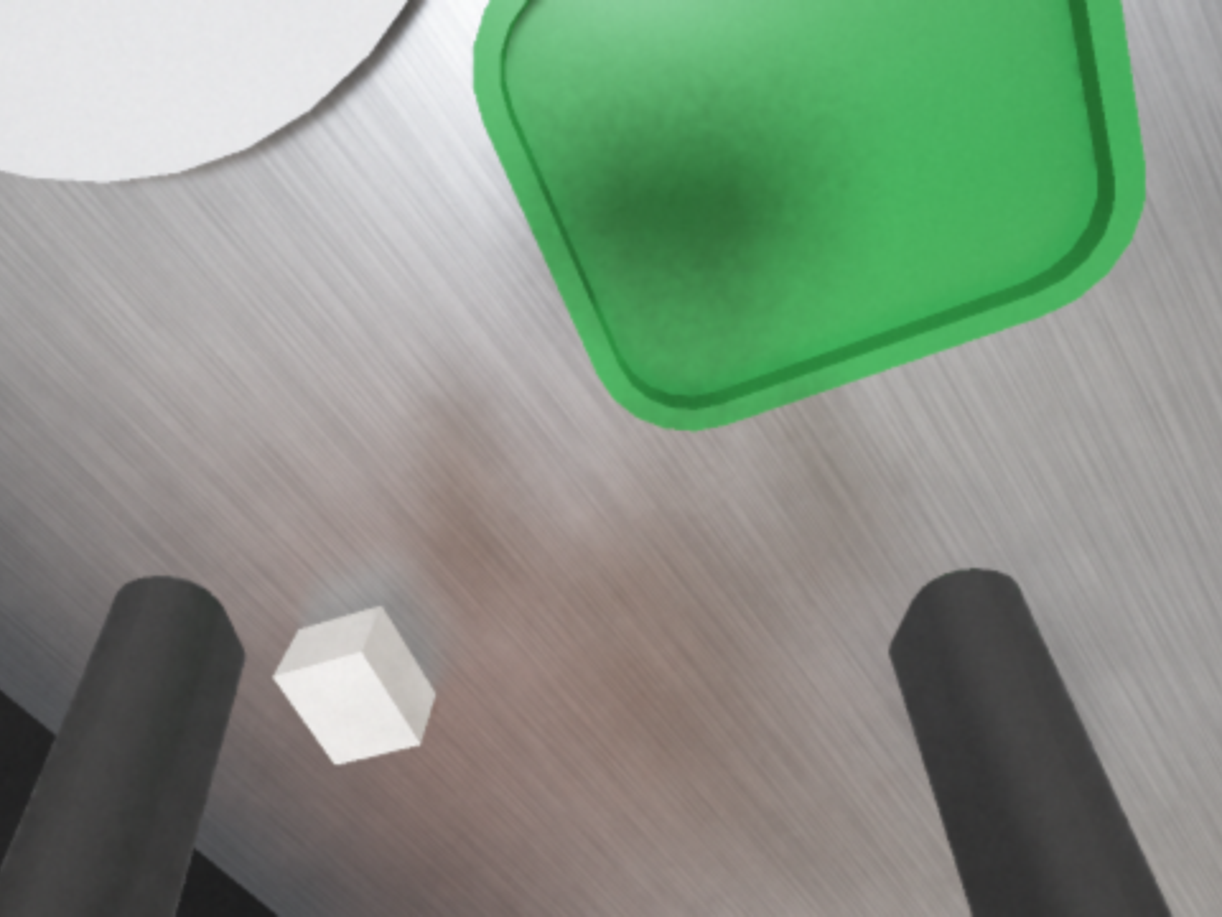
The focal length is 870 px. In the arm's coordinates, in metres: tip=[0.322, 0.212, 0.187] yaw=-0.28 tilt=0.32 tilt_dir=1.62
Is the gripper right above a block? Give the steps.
Block: pixel (357, 686)
Where the gripper would land: (613, 282)
Error right in the image ~ -0.085 m
Error up in the image ~ -0.141 m
Image right, in the arm's axes = (cos(yaw), sin(yaw)) = (cos(-0.28), sin(-0.28)) = (0.961, -0.276)
Image up, in the arm's axes = (-sin(yaw), cos(yaw)) = (0.276, 0.961)
Move = error right * image right + error up * image up = -0.085 * (0.961, -0.276) + (-0.141) * (0.276, 0.961) = (-0.121, -0.112) m
New position = tip + move = (0.322, 0.212) + (-0.121, -0.112) = (0.201, 0.100) m
Distance to move = sqrt((-0.121)**2 + (-0.112)**2) = 0.165 m
Lined up (within 0.02 m)? 0.165 >= 0.02, so no
